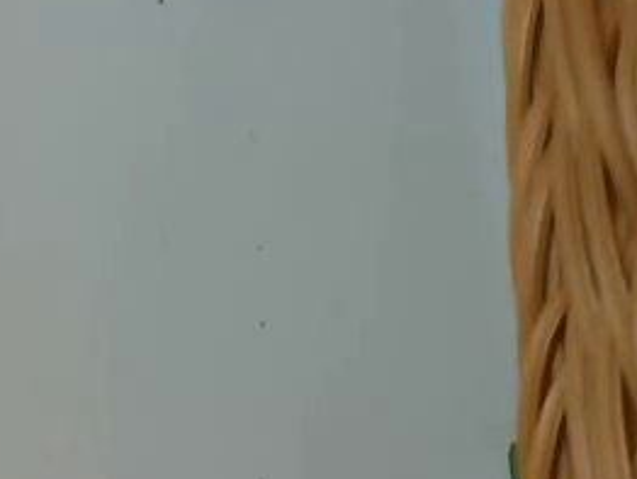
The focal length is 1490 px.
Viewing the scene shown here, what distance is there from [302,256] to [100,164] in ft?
0.17

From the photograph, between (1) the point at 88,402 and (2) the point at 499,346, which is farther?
(2) the point at 499,346

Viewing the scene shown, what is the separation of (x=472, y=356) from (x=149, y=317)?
8.8 cm

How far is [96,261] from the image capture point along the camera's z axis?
0.32m

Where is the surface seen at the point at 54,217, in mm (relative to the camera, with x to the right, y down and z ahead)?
(-57, -5, 322)

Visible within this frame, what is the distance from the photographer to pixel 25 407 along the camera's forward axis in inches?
11.94

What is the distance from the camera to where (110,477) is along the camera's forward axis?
30.7 cm

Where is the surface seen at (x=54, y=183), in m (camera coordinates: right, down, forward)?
(-0.057, -0.012, 0.325)

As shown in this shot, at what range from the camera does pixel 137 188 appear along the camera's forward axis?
0.34 metres

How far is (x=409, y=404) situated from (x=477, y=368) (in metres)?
0.02

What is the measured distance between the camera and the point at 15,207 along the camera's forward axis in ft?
1.04

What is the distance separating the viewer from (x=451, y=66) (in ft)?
1.31

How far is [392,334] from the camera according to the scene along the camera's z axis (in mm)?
359

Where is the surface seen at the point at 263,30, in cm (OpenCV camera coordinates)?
(-1.3, -5.1, 37.0)

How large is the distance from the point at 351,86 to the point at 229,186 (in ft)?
0.16

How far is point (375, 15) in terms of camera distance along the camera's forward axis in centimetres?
39.1

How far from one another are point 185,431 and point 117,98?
0.256 feet

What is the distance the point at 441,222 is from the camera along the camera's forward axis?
1.244 feet

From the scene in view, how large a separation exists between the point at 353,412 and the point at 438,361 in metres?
0.03
